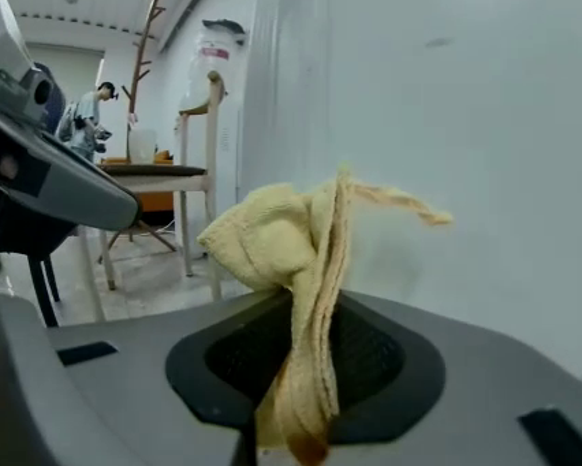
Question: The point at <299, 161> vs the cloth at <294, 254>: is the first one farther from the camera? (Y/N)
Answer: Y

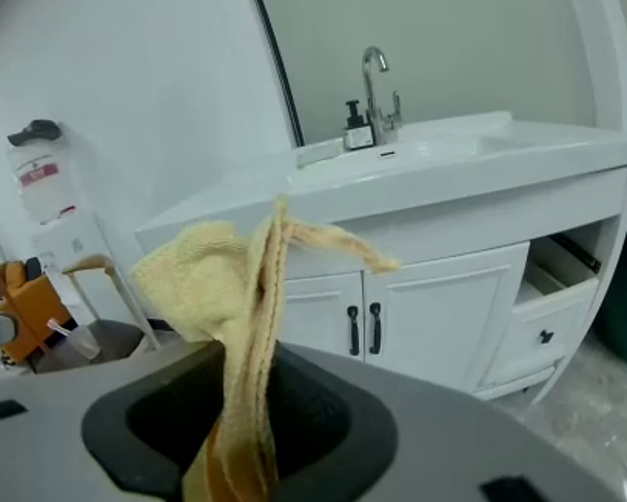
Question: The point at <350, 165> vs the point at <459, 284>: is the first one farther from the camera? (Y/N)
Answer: Y

